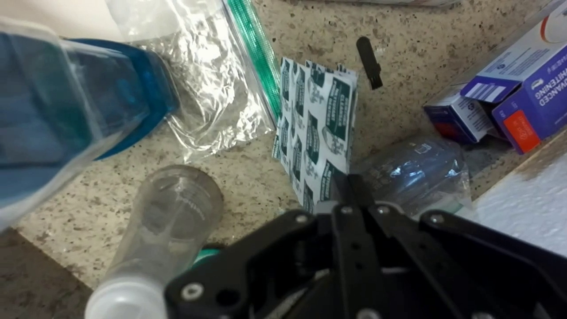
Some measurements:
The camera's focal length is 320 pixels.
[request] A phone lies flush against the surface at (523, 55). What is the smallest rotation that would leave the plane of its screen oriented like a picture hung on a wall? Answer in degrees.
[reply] 9 degrees
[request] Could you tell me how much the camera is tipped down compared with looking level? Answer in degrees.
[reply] 73 degrees
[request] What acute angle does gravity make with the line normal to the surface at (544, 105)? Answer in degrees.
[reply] 2 degrees
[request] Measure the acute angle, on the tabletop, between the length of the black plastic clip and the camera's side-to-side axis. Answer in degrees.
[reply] 65 degrees
